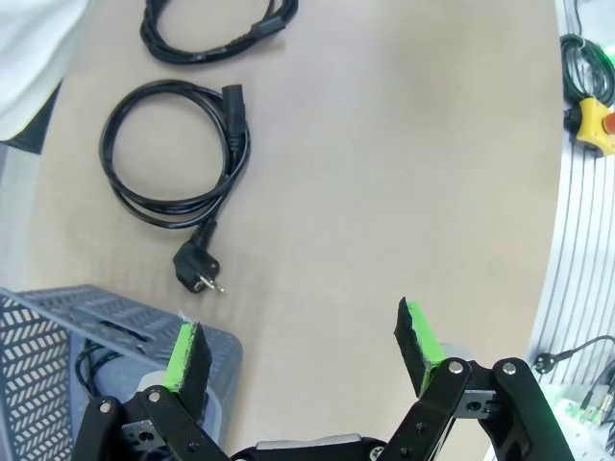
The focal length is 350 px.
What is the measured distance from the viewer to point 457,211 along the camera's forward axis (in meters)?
0.320

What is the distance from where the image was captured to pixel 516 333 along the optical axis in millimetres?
321

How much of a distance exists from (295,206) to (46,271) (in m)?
0.304

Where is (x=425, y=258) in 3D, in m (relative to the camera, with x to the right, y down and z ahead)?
(0.110, 0.022, 0.321)

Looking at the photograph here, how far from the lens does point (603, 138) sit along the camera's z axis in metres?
0.400

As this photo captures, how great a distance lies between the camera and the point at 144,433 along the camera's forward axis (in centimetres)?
8.7

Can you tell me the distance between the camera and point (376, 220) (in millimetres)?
321

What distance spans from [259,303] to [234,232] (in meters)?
0.070

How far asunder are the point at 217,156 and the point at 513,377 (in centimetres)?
30.3

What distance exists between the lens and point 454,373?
0.301 ft

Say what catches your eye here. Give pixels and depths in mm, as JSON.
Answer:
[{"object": "chunky plug", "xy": [198, 272], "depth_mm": 293}]

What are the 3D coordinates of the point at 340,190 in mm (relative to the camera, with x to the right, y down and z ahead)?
(29, -42, 320)

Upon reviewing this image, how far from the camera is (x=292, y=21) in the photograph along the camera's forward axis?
0.318 m

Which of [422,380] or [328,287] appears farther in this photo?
[328,287]

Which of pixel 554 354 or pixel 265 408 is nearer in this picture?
pixel 265 408

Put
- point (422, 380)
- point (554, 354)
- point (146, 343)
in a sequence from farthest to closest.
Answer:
point (554, 354)
point (146, 343)
point (422, 380)

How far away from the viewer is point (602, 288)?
460 millimetres

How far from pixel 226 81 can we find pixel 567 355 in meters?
0.620
